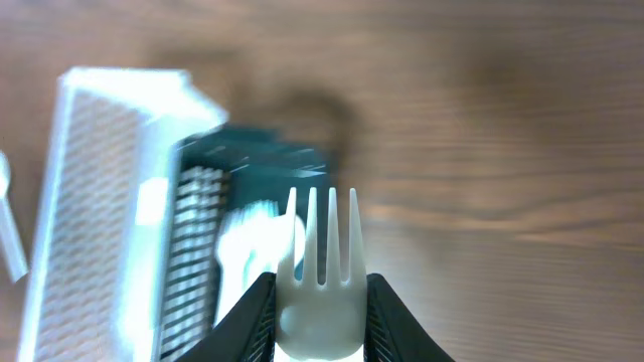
<question>Checking: how far is the point at 503,207 from my camera right now? Roughly is fine.</question>
<answer>I'd say 29 cm.</answer>
<question>Checking: how far is the point at 116,252 from my camera right now? Roughly is fine.</question>
<answer>I'd say 35 cm.</answer>
<question>Checking: how far is the point at 457,47 from my camera right now? Roughly is fine.</question>
<answer>I'd say 30 cm.</answer>
<question>Checking: how far is the point at 180,188 from my camera right now? Roughly is fine.</question>
<answer>I'd say 27 cm.</answer>
<question>Checking: how far is the point at 471,285 from my camera right now? Roughly is fine.</question>
<answer>I'd say 29 cm.</answer>
<question>Checking: how far is the point at 268,285 from my camera right now? Roughly is fine.</question>
<answer>I'd say 9 cm.</answer>
<question>Find the depth of the point at 595,325. Roughly is fine.</question>
<answer>26 cm or so.</answer>
